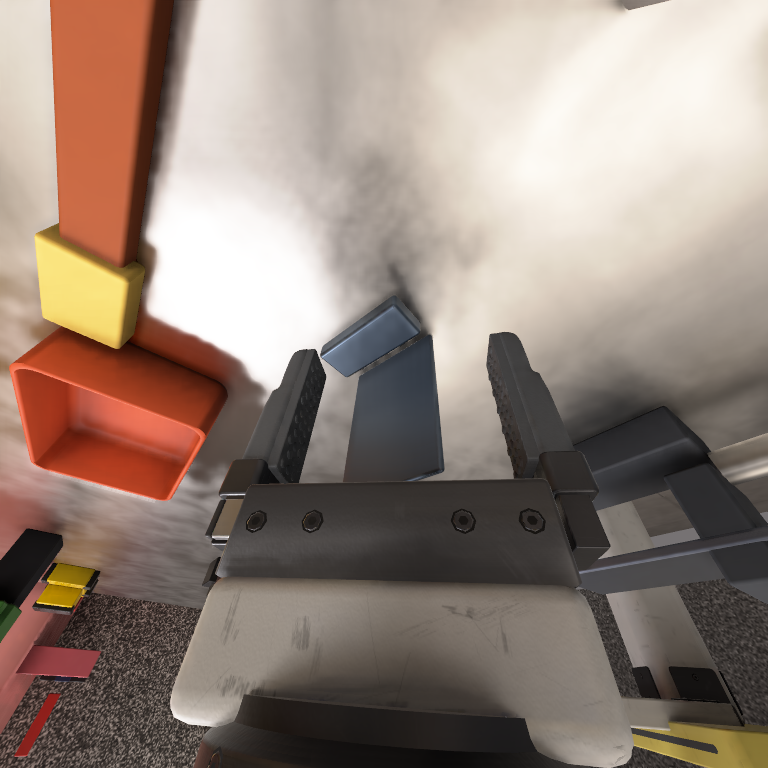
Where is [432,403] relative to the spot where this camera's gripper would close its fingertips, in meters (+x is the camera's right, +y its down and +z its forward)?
(0.013, 0.020, 0.002)

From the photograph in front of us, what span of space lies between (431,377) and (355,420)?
0.048 m

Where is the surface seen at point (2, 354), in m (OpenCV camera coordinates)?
(-0.238, -0.018, 0.194)

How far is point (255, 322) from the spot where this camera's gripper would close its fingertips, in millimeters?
87

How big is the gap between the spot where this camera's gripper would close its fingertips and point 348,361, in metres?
0.048

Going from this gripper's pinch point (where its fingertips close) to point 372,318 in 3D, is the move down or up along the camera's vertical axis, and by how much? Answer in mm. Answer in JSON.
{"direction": "up", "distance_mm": 20}

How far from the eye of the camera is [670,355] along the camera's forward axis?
16.7cm

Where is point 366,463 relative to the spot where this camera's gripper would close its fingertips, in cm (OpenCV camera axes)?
(-1.5, 4.7, 0.8)

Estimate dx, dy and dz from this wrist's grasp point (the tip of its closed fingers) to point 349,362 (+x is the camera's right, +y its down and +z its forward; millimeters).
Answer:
(-26, 0, 40)

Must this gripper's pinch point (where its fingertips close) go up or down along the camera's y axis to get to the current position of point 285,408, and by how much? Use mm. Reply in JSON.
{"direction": "down", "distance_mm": 20}

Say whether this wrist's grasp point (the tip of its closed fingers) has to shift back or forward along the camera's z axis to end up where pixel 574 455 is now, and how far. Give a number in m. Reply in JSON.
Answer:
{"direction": "back", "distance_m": 0.053}

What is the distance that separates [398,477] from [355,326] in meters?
0.077

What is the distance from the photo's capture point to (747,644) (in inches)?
105.93

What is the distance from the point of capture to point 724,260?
13.1 cm

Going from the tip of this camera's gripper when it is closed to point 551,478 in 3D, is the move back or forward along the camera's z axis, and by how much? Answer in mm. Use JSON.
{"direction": "back", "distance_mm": 55}

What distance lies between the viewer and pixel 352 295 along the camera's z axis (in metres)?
0.151

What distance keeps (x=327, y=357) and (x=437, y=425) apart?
0.246ft

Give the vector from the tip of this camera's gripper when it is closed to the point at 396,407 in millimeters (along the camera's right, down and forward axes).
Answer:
(-1, 23, 17)

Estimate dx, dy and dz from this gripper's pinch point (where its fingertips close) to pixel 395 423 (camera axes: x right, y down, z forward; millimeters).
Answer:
(-2, 29, 11)

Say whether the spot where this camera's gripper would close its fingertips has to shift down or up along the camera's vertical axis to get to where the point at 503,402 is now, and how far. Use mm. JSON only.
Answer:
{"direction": "down", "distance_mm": 17}
